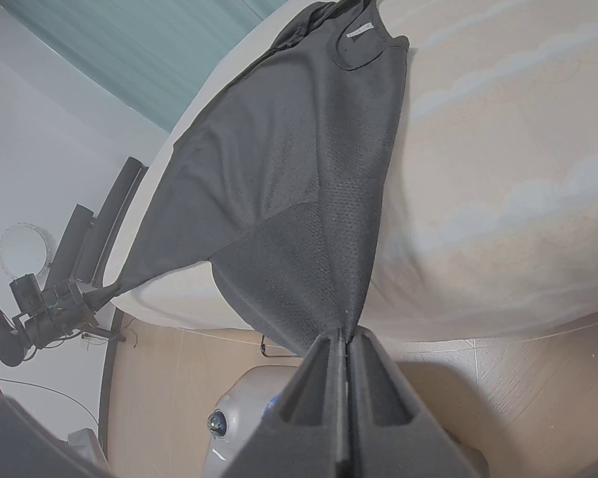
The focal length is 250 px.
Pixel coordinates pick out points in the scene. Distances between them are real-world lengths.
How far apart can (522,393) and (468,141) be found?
18.25 inches

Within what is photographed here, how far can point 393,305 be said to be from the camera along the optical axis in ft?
0.465

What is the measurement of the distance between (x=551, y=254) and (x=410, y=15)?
245 millimetres

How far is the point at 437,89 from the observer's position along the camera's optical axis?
11.5cm

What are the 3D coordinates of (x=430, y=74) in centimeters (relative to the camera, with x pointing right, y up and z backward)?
(8.3, 10.6, -12.3)

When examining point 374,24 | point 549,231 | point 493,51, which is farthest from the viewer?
point 374,24

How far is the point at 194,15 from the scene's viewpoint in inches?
50.76

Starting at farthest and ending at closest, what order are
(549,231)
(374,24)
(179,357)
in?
(179,357) > (374,24) > (549,231)

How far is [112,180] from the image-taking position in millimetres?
2047

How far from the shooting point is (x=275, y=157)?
20.8 centimetres

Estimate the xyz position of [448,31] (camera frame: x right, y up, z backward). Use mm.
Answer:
(109, 156, -123)

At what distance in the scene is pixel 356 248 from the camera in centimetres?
10.8

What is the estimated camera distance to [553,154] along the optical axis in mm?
64

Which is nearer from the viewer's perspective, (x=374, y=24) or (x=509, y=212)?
(x=509, y=212)

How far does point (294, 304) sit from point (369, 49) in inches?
8.27

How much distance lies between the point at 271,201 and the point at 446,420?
1.597 feet

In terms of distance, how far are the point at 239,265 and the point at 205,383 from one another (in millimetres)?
946

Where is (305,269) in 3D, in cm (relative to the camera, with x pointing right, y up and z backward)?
(0.4, -1.7, -14.1)

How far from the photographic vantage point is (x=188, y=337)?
3.631 ft

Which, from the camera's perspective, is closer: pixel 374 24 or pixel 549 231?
pixel 549 231

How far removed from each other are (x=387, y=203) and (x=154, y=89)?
2.676 metres

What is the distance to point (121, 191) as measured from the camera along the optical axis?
2023 mm

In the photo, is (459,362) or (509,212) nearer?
(509,212)
